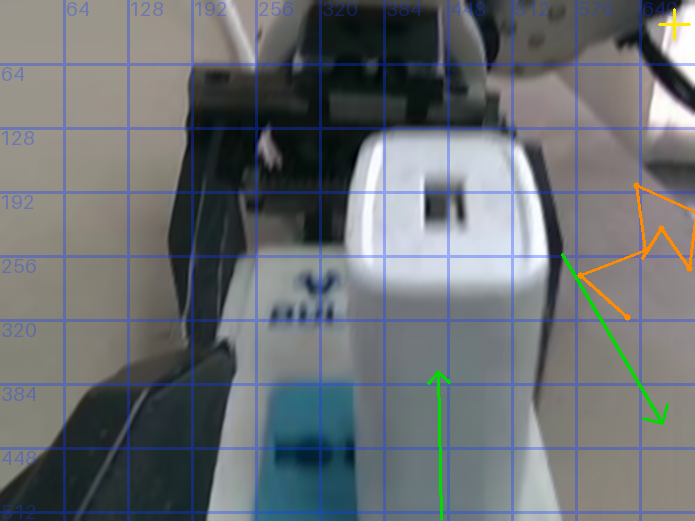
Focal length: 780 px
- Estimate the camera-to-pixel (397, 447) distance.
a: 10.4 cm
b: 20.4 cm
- a
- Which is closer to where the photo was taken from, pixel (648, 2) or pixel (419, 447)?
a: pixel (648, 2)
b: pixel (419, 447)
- b
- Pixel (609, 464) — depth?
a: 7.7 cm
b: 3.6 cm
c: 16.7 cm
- c
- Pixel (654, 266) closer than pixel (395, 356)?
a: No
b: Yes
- a
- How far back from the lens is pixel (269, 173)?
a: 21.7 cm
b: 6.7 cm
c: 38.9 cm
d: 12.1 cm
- a
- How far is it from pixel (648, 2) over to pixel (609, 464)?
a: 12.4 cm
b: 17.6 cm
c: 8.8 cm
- b
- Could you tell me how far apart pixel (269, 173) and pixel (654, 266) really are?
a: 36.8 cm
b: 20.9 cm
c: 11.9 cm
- c
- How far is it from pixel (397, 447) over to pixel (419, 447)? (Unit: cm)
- 0.3 cm
